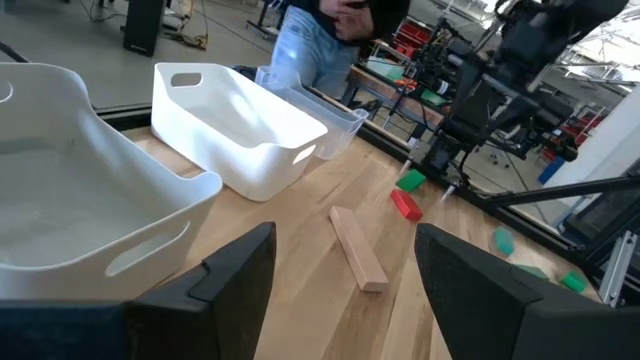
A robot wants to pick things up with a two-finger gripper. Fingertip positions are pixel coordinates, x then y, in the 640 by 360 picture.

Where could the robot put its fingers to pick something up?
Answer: [[331, 254], [382, 260]]

